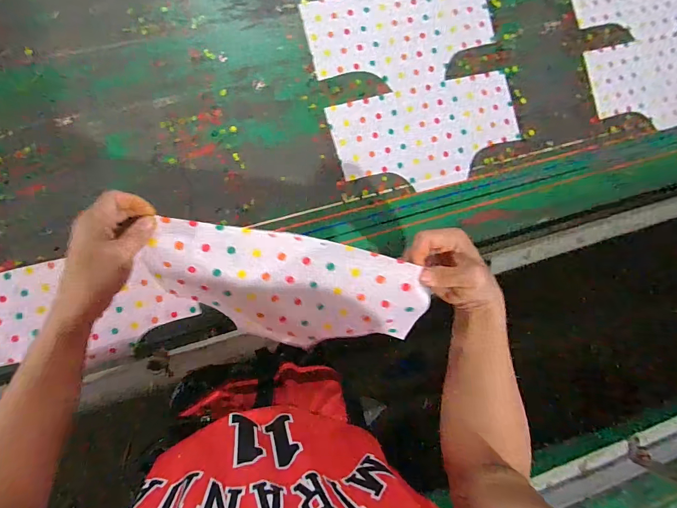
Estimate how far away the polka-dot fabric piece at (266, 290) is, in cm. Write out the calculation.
Edges: (139, 254), (426, 311)
Actual size: about 35.5 cm
Apparent size = sqrt((426 - 139)^2 + (311 - 254)^2) = 293 px
Focal length: about 380 px
Distance from the camera = focal length * actual size / apparent size = 380 * 35.5 / 293 = 46.0 cm
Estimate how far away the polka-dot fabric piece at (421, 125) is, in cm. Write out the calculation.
Edges: (337, 156), (515, 112)
Actual size: about 30.3 cm
Apparent size = sqrt((515 - 337)^2 + (156 - 112)^2) = 183 px
Distance from the camera = focal length * actual size / apparent size = 380 * 30.3 / 183 = 62.9 cm
